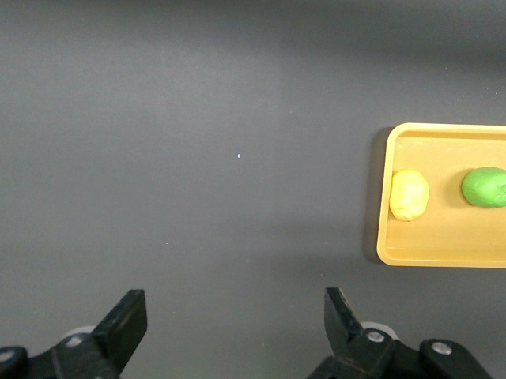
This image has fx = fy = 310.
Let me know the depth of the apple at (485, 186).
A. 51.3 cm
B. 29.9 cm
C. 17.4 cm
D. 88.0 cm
A
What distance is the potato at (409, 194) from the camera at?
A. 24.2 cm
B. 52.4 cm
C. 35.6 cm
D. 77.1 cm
B
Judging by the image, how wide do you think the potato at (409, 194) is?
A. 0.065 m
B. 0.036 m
A
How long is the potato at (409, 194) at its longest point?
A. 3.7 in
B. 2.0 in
A
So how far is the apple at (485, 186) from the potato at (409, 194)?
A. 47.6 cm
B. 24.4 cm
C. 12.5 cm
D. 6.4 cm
C
